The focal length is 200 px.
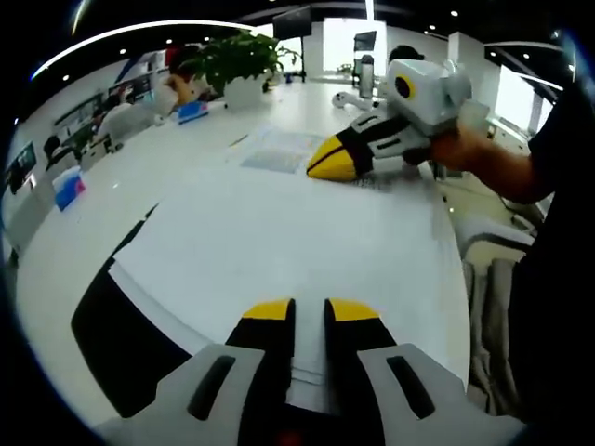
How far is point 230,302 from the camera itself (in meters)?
0.119

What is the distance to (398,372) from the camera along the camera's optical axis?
51mm

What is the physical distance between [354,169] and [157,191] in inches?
10.74

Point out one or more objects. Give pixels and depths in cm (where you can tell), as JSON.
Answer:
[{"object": "potted plant", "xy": [237, 60], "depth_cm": 44.0}, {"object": "black mat", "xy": [112, 325]}]

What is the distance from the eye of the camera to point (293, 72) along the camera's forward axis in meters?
1.581

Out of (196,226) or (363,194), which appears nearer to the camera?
(196,226)

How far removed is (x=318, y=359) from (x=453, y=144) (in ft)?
0.770

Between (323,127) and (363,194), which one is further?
(323,127)

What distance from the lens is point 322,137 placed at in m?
0.321

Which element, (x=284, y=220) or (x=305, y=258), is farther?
(x=284, y=220)

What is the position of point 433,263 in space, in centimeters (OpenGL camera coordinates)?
(11.1, -4.0, -14.3)

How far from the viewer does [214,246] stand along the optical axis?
0.154 metres

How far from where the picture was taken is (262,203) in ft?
0.631

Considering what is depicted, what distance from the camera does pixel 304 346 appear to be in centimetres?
9.9

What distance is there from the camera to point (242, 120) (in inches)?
19.14

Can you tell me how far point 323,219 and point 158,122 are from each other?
0.982 metres

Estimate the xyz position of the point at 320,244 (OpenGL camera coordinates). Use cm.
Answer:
(1.1, -2.2, -15.4)

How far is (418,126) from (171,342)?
0.284m
